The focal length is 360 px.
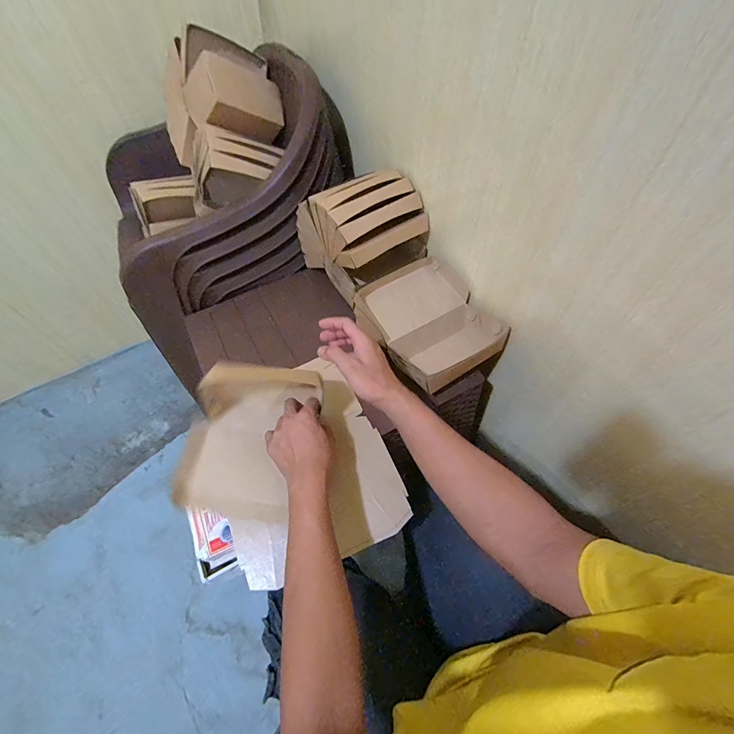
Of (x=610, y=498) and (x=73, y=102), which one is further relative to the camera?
(x=73, y=102)

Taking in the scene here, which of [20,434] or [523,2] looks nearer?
[523,2]

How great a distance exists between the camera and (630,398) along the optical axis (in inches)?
18.58

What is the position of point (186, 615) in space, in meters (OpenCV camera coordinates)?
(-0.482, 0.665, 0.942)

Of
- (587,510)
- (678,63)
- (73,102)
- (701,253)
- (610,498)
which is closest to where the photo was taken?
(678,63)

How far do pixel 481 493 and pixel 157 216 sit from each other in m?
0.866

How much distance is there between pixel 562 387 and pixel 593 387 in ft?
0.187

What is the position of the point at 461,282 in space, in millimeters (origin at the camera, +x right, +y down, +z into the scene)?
(177, -159, 683)

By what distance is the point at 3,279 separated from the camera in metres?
1.136

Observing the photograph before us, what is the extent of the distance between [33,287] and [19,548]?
2.731 feet

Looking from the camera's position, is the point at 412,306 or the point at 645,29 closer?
the point at 645,29

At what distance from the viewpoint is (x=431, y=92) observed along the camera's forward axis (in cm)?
55.1

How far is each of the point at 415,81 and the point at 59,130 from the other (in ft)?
3.247

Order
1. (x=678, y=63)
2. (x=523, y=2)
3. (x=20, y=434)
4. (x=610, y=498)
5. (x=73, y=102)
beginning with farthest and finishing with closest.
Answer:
(x=20, y=434)
(x=73, y=102)
(x=610, y=498)
(x=523, y=2)
(x=678, y=63)

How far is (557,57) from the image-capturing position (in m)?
0.379

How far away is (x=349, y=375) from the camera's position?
46.1 cm

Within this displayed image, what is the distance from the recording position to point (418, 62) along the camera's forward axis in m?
0.549

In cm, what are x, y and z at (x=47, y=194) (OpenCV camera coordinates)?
(-92.8, -50.1, 103.2)

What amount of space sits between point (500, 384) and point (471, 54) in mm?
511

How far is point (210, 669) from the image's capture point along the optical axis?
2.911ft

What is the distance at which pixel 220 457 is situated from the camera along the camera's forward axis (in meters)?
0.560

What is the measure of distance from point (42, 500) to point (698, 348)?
65.15 inches

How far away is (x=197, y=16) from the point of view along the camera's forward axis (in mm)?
920
